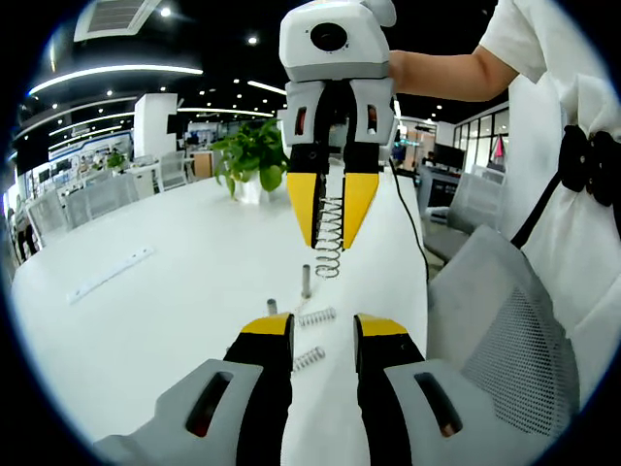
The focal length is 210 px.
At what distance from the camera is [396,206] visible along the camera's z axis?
80.9 centimetres

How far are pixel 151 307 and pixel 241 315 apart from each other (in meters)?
0.163

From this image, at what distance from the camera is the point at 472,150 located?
393.1 cm

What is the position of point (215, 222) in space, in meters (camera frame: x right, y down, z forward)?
(-0.302, -0.014, 0.547)

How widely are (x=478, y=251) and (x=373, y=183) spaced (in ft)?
0.893

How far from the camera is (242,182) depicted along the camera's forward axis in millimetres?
672

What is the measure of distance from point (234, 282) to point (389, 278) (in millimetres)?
287

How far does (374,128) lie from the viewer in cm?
12.2

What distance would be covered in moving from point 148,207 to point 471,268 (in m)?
1.049

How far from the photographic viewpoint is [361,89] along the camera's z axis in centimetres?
12.1

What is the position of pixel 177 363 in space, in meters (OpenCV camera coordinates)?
(-0.177, 0.169, 0.166)

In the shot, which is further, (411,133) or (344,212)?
(411,133)

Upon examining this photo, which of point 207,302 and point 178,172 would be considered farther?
point 178,172

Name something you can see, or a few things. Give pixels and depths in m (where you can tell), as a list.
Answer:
- upright pin (306, 280): 0.301 m
- held spring (330, 258)

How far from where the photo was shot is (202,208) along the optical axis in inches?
25.60

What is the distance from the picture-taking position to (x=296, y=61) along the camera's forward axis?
0.106 metres

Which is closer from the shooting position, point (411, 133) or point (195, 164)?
point (195, 164)

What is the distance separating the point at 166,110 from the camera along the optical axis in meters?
3.763
